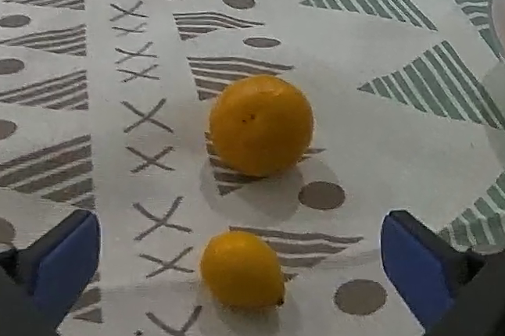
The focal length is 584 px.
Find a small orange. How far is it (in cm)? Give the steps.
Location: (243, 270)
Edge pixels: (199, 271), (282, 271)
Size in the image = 282 − 199 = 83 px
True size ≈ 2.6 cm
Distance from the camera = focal length × true size / size in the image = 584 × 2.6 / 83 = 18.3 cm
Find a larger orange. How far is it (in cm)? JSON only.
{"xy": [260, 125], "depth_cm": 21.1}
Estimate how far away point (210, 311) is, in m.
0.178
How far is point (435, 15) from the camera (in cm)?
33.7
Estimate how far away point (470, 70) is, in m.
0.295
